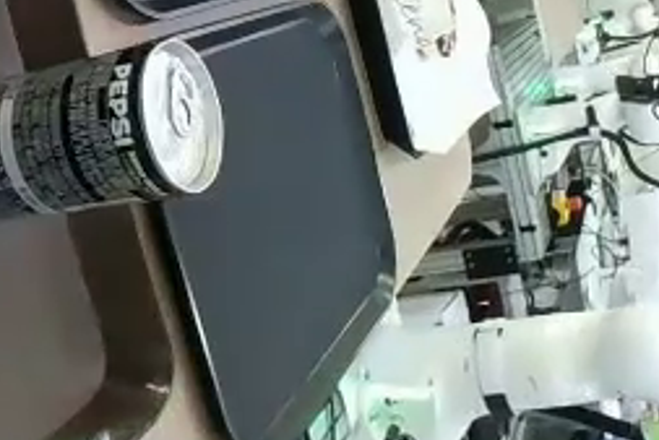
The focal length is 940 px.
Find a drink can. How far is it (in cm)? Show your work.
Location: (105, 128)
Endpoints: (45, 72), (77, 206)
Size in the image = √((77 − 45)² + (206 − 72)²) = 138 px
Actual size ≈ 4.6 cm
Distance from the camera = focal length × actual size ÷ size in the image = 940 × 4.6 ÷ 138 = 31.3 cm
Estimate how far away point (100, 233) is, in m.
0.435
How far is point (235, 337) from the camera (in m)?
0.561
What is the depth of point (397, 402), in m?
1.116
